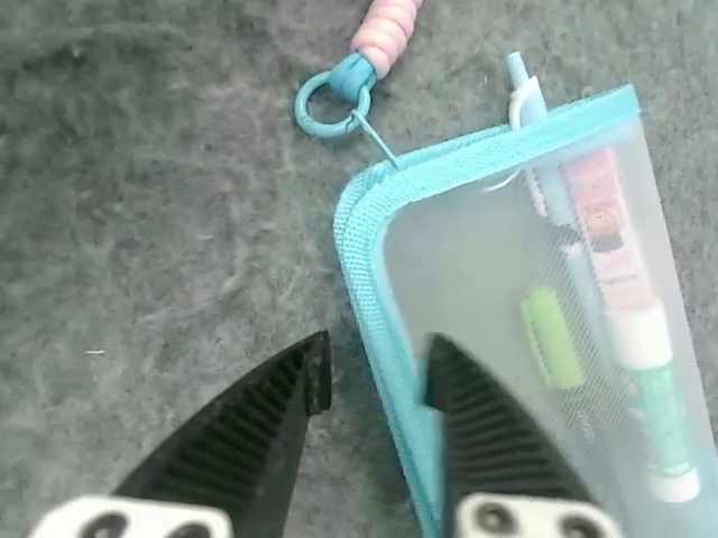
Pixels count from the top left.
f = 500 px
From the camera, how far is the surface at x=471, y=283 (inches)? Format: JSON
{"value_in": 7.5}
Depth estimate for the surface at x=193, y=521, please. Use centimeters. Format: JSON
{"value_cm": 7.2}
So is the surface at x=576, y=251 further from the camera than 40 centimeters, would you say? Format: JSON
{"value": false}
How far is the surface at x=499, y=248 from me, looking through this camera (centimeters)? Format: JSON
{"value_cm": 19.5}
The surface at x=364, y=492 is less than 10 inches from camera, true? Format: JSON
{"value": true}
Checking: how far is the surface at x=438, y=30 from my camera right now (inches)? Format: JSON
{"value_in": 7.3}
